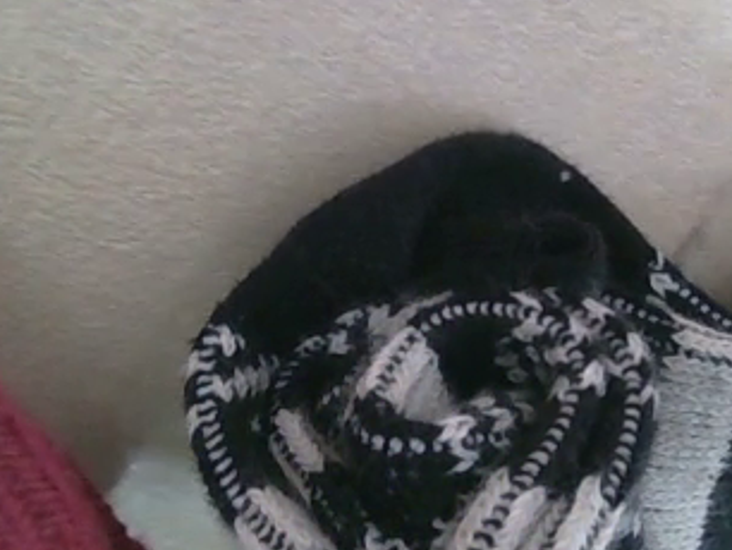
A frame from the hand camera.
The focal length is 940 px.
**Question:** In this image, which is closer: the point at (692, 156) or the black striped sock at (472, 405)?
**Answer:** black striped sock at (472, 405)

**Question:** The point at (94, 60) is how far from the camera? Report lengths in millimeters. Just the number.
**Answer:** 83

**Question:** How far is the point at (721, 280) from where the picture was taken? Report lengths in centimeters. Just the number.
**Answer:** 12.6

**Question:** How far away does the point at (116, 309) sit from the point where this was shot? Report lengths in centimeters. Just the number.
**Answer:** 9.4

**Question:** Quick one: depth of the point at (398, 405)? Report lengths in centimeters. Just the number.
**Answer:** 8.1

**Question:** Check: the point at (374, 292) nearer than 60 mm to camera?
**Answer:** No

